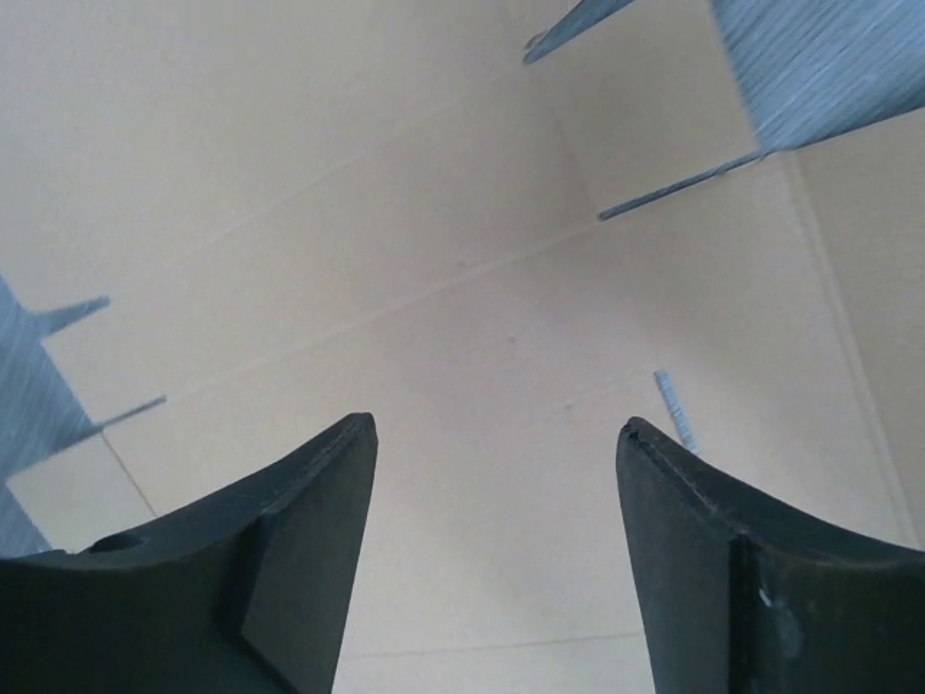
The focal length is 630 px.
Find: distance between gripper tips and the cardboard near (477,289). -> 0.108 m
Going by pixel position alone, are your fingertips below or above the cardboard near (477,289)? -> below
